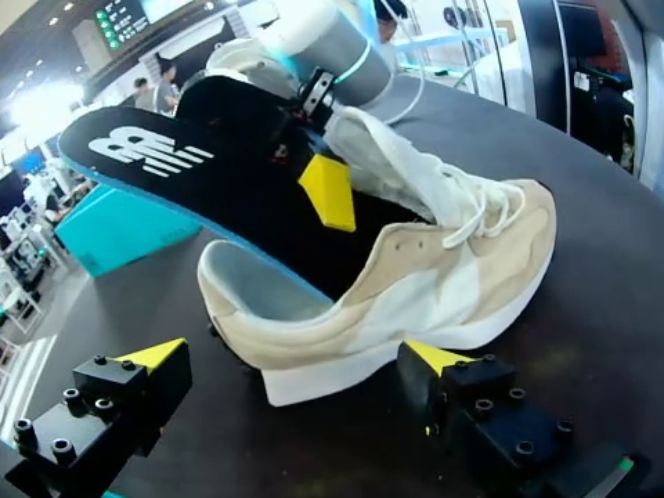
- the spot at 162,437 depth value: 18.8 cm
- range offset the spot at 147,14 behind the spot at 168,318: 333.8 cm
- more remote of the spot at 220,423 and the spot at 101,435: the spot at 220,423
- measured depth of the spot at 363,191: 19.1 cm
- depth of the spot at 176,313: 31.5 cm
